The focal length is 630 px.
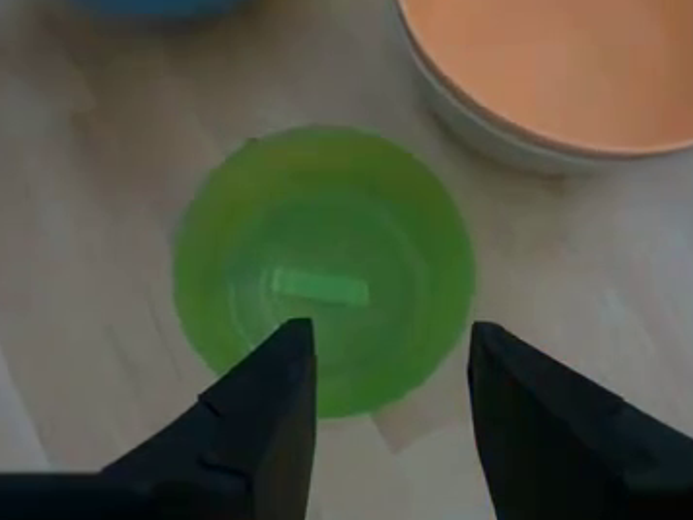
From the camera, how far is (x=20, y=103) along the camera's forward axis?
1.004 feet

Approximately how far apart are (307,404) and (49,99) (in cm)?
27.9

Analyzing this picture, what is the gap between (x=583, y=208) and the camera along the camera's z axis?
310 millimetres

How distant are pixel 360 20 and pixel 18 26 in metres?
0.18

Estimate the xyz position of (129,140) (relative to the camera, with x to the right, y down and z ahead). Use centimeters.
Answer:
(-10.7, -5.9, 30.4)

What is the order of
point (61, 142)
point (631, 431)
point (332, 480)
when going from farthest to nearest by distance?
point (61, 142) > point (332, 480) > point (631, 431)

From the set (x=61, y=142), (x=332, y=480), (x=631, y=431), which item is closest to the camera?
(x=631, y=431)

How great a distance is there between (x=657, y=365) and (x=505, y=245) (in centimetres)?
8.6

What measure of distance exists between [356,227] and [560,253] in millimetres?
98

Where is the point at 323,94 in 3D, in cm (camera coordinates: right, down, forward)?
(-1.2, -8.5, 31.8)

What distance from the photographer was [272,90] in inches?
12.46

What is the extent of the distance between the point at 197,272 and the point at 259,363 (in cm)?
19.3

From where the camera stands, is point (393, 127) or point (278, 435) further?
point (393, 127)

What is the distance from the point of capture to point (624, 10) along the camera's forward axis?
318 mm

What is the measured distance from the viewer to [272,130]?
31.0cm

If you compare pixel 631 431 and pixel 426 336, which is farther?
pixel 426 336

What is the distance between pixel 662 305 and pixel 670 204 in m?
0.05

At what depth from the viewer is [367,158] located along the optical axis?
0.28 metres

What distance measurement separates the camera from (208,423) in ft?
0.23

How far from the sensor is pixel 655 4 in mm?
313

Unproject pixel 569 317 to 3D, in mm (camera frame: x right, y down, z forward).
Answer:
(102, 26, 294)

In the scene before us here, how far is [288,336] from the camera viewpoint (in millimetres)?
99

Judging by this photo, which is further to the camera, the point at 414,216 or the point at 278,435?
the point at 414,216
